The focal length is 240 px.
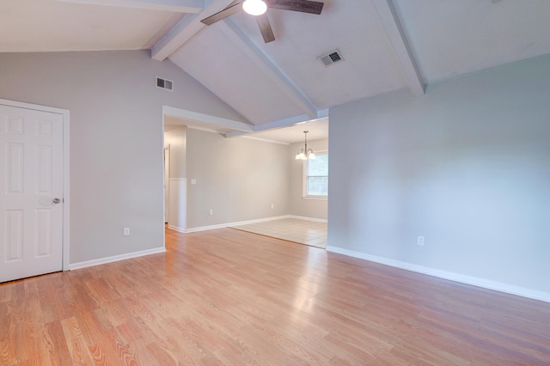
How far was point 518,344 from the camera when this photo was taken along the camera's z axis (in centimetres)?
184

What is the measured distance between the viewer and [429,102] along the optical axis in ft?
10.7

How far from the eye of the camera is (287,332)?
6.33 ft

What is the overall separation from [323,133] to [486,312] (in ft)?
15.8

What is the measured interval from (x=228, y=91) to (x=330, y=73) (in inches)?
81.3

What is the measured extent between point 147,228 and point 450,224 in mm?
4387

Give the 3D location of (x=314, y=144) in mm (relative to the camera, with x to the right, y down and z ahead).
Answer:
(1178, -1152, 7383)

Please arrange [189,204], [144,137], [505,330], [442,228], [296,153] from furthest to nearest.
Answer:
[296,153] → [189,204] → [144,137] → [442,228] → [505,330]

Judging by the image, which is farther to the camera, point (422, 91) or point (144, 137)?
point (144, 137)

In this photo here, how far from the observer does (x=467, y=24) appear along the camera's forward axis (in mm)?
2469

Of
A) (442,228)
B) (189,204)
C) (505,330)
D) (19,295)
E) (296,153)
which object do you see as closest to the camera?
(505,330)

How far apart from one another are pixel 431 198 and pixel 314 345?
8.19ft

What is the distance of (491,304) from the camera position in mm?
2439

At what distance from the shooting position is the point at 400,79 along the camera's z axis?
3295 mm

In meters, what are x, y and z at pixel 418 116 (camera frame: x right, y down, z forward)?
(1.95, -0.91, 3.34)

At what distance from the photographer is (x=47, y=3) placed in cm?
221

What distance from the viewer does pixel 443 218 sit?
3.14m

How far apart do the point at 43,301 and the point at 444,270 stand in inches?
177

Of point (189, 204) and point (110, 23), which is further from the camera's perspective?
point (189, 204)

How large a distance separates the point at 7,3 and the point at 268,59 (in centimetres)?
267

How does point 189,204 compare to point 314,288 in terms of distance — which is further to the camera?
point 189,204

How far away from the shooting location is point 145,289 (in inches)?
106

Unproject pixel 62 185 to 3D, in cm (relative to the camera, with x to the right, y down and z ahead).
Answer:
(-277, 3, 320)
